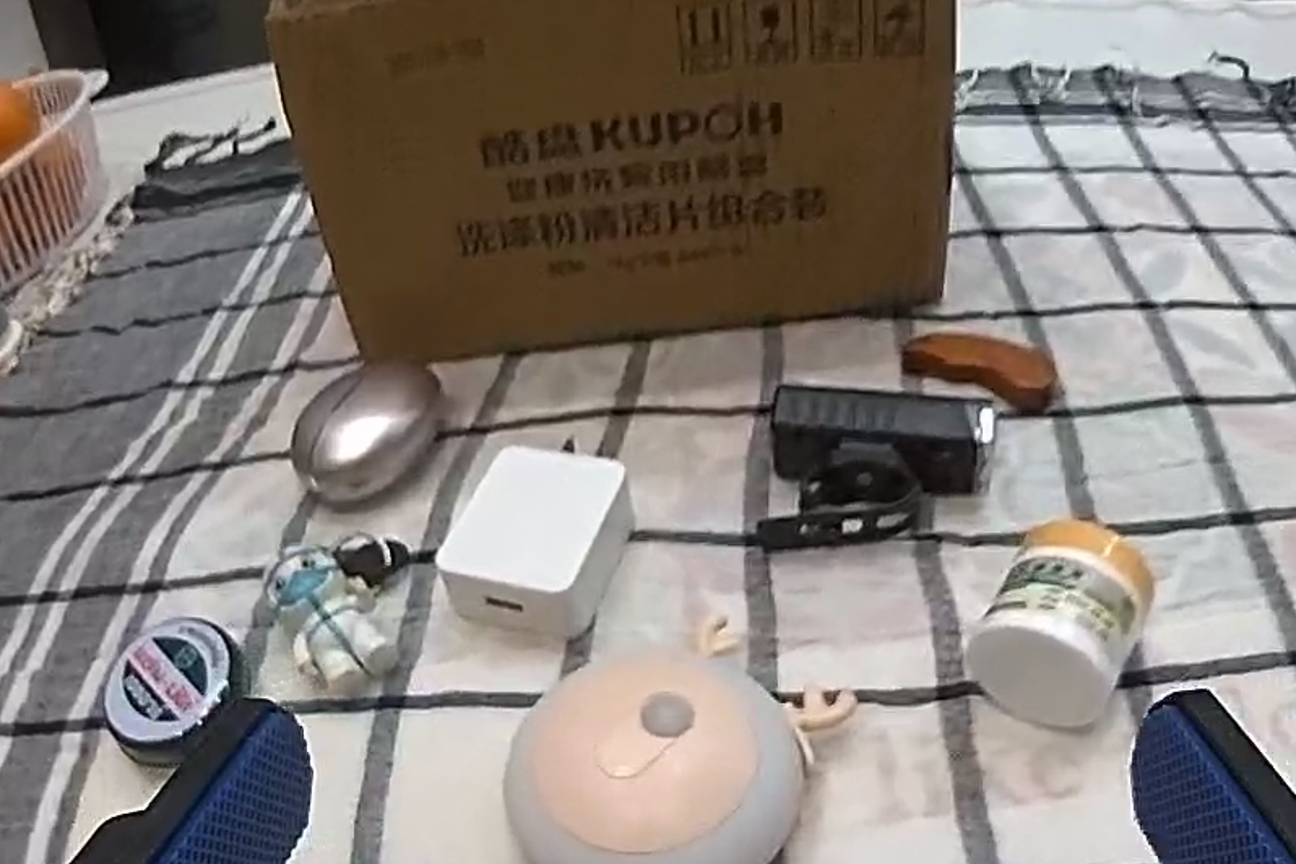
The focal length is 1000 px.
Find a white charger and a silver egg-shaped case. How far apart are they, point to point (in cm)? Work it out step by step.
White charger: at (536, 541), depth ≈ 28.1 cm
Silver egg-shaped case: at (371, 432), depth ≈ 32.2 cm
Gap across the image ≈ 7.1 cm
Depth gap = 32.2 - 28.1 = 4.1 cm
Total distance = √(gap across the image² + depth gap²) = √(7.1² + 4.1²) = 8.2 cm
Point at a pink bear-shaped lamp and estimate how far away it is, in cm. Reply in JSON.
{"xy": [658, 788], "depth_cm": 20.9}
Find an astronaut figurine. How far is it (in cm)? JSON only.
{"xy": [333, 606], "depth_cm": 27.2}
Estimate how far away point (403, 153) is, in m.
0.32
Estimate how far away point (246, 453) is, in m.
0.35
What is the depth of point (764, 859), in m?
0.21
